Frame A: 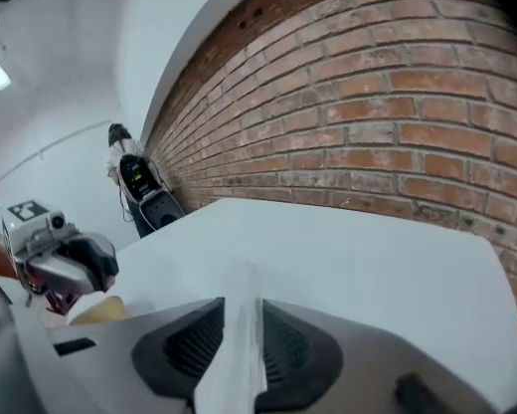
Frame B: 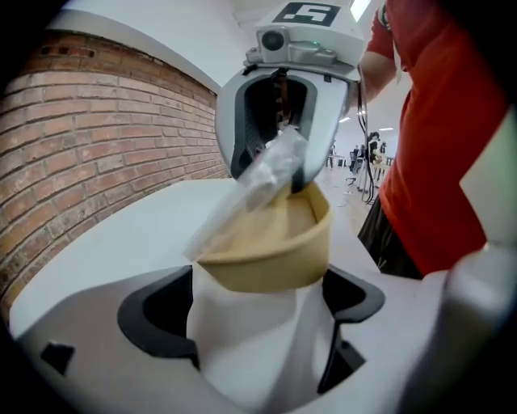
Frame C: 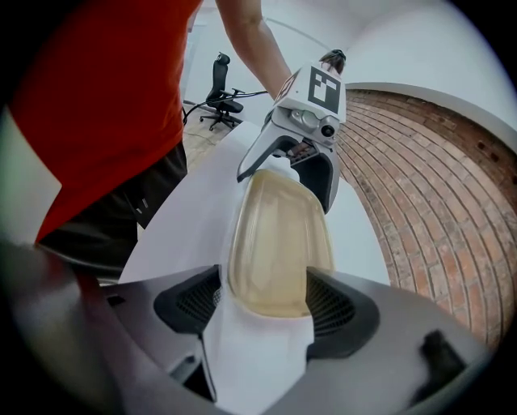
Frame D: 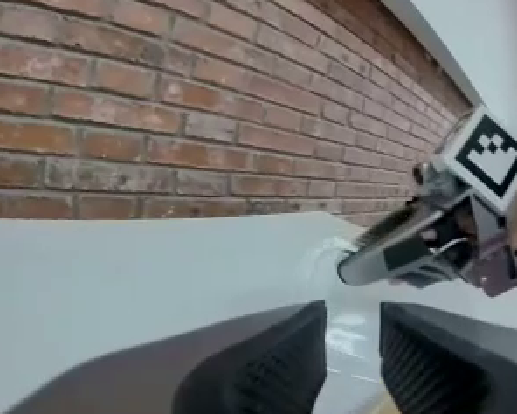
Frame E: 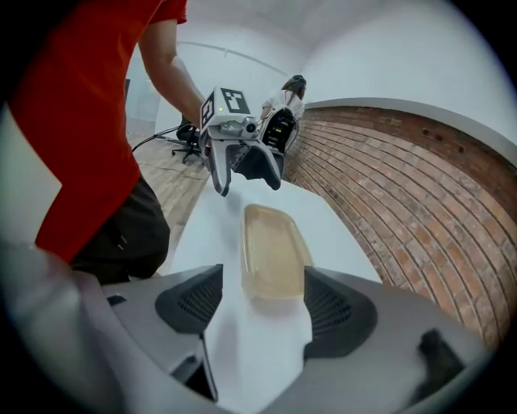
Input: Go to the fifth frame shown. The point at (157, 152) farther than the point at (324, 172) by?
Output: About 76 cm further away.
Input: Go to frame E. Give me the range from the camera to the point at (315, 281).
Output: Depth: 7 cm.
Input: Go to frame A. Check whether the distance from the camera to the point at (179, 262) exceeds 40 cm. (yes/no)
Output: no
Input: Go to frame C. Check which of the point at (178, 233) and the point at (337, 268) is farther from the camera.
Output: The point at (337, 268).
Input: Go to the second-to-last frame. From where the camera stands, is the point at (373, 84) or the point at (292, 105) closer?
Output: Pretty sure it's the point at (292, 105).
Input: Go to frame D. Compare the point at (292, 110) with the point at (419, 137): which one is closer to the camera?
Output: The point at (292, 110) is closer.
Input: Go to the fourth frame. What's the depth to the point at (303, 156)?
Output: 75 cm from the camera.
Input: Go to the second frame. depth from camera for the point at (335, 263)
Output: 14 cm.
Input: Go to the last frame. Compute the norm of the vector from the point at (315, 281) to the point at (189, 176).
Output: About 188 cm, straight-line.
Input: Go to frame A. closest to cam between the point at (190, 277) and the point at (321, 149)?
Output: The point at (190, 277) is closer to the camera.
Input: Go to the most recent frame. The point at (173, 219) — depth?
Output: Around 102 cm.
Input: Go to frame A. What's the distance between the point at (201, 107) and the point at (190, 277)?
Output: Around 84 cm, point to point.
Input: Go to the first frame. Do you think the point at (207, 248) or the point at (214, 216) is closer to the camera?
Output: The nearer one is the point at (207, 248).
